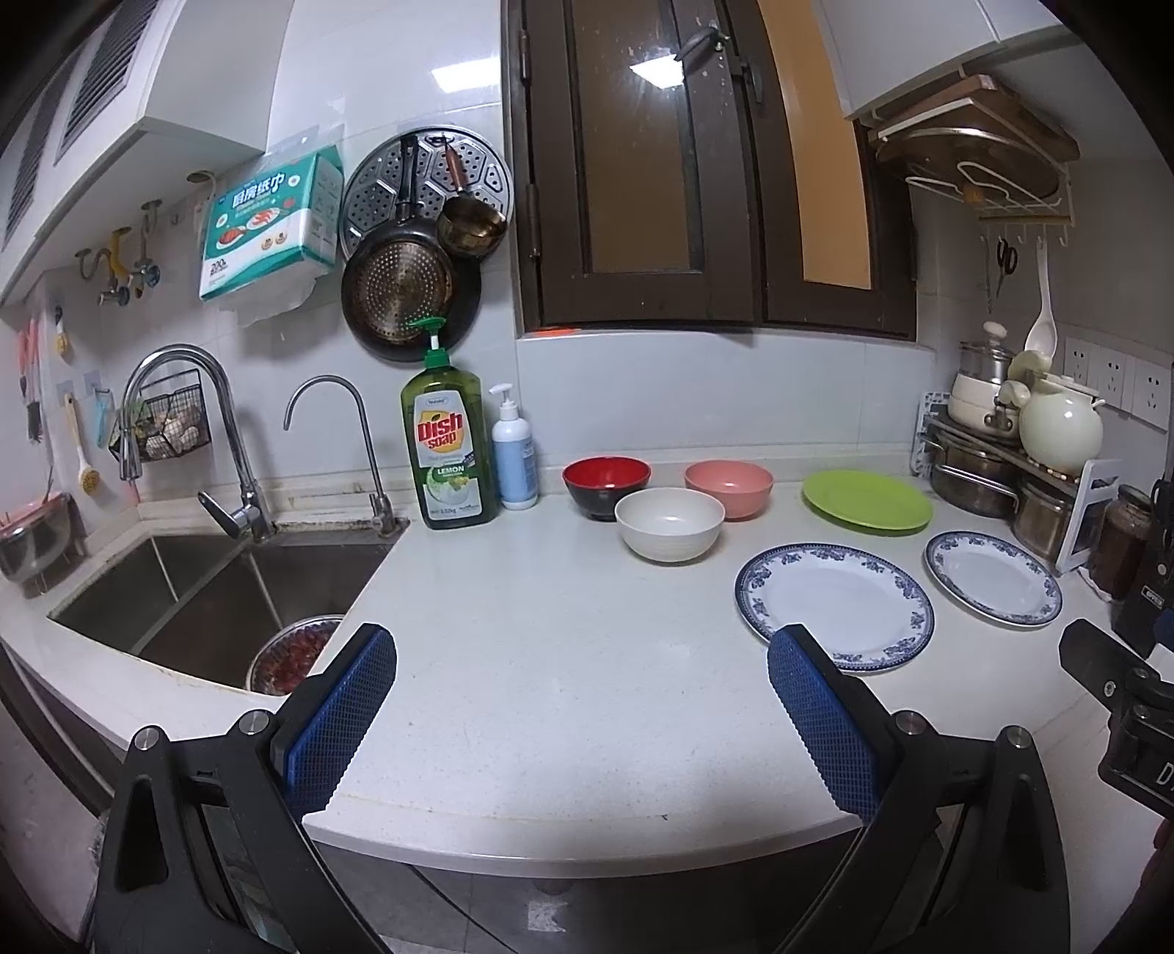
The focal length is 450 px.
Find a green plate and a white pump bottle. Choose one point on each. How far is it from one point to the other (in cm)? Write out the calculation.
Green plate: at (866, 501), depth ~ 60.7 cm
White pump bottle: at (513, 458), depth ~ 63.5 cm
Difference in the image plane ~ 54.8 cm
Depth difference = 63.5 - 60.7 = 2.8 cm
Straight-line distance = sqrt(difference in the image plane**2 + depth difference**2) = sqrt(54.8**2 + 2.8**2) = 54.9 cm
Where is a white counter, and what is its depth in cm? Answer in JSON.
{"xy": [557, 660], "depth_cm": 37.4}
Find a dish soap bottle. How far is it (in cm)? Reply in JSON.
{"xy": [445, 448], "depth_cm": 57.4}
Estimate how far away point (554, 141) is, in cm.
55.7
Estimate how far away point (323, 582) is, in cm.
65.6
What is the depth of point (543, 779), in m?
0.261
